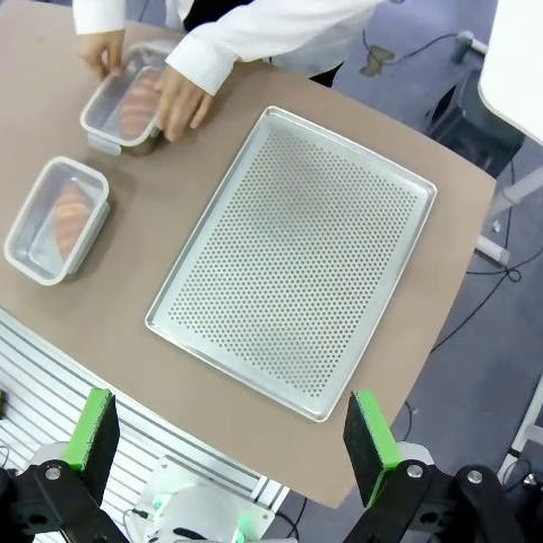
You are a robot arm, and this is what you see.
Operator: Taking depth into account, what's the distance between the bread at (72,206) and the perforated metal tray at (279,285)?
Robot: Roughly 14.1 inches.
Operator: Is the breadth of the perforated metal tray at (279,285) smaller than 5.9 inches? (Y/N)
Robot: N.
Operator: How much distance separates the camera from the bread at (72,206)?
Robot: The bread at (72,206) sits about 25.1 inches away.
